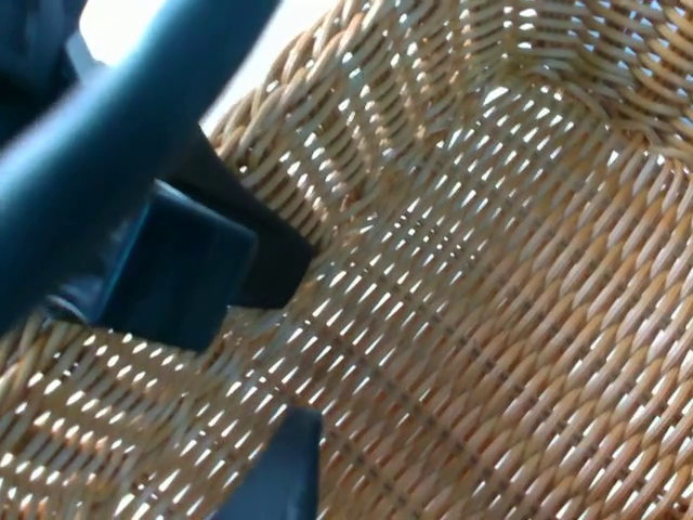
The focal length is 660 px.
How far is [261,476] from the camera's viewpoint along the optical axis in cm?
9.0

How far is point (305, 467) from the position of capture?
0.093 m
